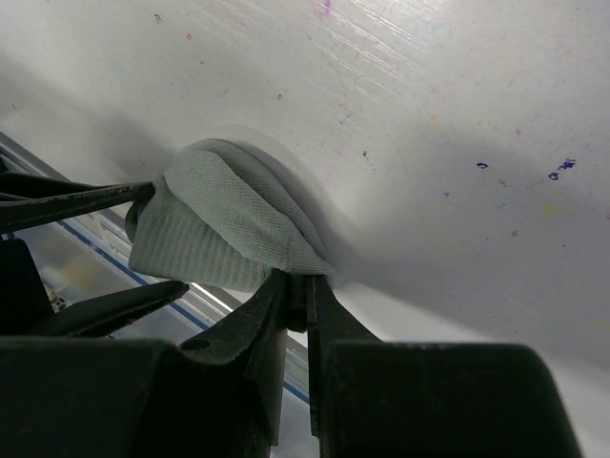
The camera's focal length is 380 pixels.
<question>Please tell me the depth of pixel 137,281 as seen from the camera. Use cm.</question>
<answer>30.9 cm</answer>
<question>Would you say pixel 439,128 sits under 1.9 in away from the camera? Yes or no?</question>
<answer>no</answer>
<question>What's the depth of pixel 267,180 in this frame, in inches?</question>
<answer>5.1 in</answer>
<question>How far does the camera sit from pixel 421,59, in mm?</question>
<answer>80 mm</answer>
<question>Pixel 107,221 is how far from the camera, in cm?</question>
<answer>26.0 cm</answer>
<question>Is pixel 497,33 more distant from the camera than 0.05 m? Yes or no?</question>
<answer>yes</answer>
